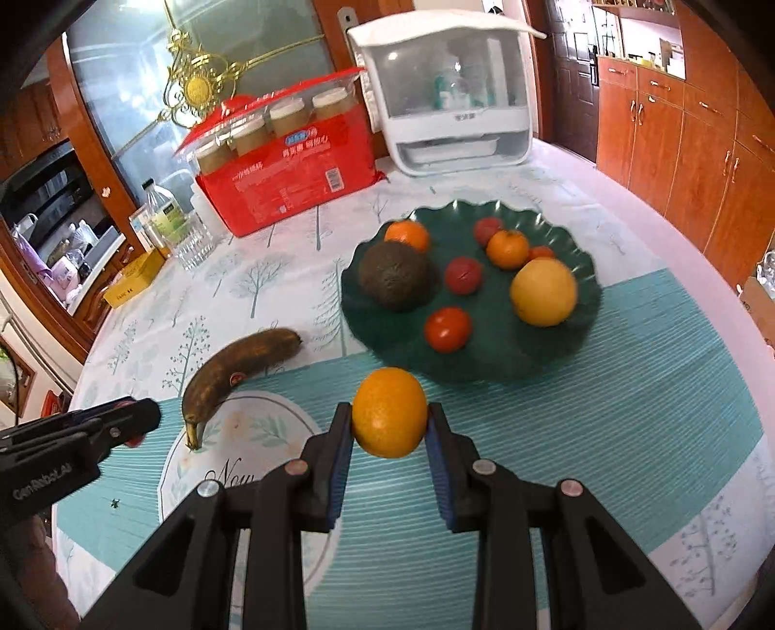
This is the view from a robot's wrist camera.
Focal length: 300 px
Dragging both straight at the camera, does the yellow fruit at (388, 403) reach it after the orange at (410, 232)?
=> No.
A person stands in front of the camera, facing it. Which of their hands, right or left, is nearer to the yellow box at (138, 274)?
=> Right.
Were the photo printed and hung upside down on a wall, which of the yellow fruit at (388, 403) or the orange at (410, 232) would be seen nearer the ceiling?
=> The yellow fruit.
